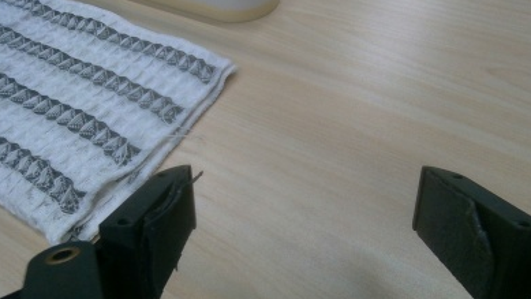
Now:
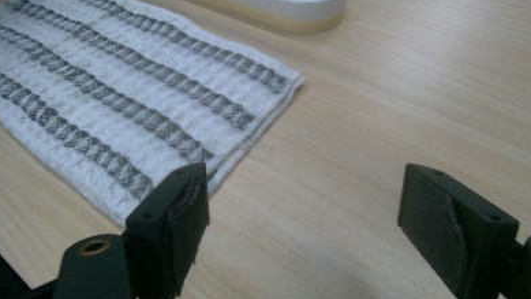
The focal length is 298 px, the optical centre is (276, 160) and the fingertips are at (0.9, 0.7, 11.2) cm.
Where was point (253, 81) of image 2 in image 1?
[183, 72]
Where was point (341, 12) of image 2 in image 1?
out of view
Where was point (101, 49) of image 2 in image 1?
[23, 51]
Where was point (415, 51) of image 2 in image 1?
[363, 36]
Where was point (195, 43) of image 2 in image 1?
[125, 38]
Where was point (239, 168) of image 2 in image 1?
[168, 161]
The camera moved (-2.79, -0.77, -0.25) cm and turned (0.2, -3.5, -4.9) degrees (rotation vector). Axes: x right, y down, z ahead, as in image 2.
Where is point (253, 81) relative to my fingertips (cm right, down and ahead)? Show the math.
Same point in image 1: (183, 72)
Lens distortion: small
Corrected for the turn = (183, 72) rotated by (-0.2, 3.5, 4.9) degrees = (210, 68)
Parallax in x = 210 - 253 = -43 px
Pixels from centre = 210 - 276 = -66 px
Depth = (focal length · move right - pixels from centre · move ahead) / parallax = (298 · (-2.79) - (-66) · (-0.25)) / (-43) = (-831.42 - 16.5) / (-43) = -847.92 / (-43) = 19.7 cm
Right of the camera = (x - centre x) · depth / focal length = (253 - 276) · 19.7 / 298 = -1.5 cm
Down from the camera = (y - centre y) · depth / focal length = (81 - 160) · 19.7 / 298 = -5.2 cm
From the fingertips = (right, down, depth) - fingertips = (-1.5, -5.2, 19.7) - (0.9, 0.7, 11.2) = (-2.4, -5.9, 8.5) cm
Between the fingers? no
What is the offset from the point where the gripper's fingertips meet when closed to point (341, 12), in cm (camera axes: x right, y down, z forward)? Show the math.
Same point in image 1: out of view, so can't triangulate
Depth ≈ 22.3 cm
Right of the camera = (x - centre x) · depth / focal length = (341 - 276) · 22.3 / 298 = 4.9 cm
Down from the camera = (y - centre y) · depth / focal length = (12 - 160) · 22.3 / 298 = -11.1 cm
From the fingertips = (right, down, depth) - fingertips = (4.9, -11.1, 22.3) - (0.9, 0.7, 11.2) = (4.0, -11.8, 11.1) cm
Between the fingers? no
